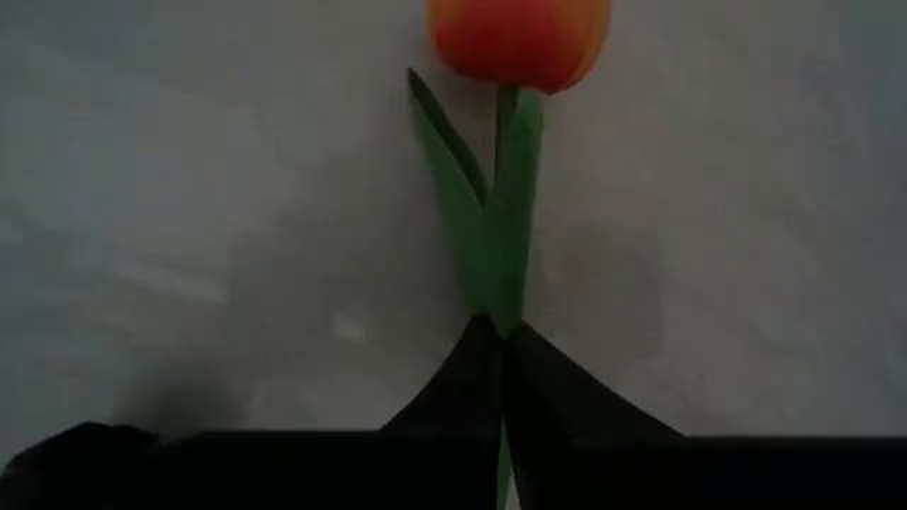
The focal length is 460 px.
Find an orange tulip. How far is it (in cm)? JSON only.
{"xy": [525, 43], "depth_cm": 8.5}
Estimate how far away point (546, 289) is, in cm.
11.4
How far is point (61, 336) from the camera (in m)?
0.112
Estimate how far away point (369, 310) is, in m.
0.113
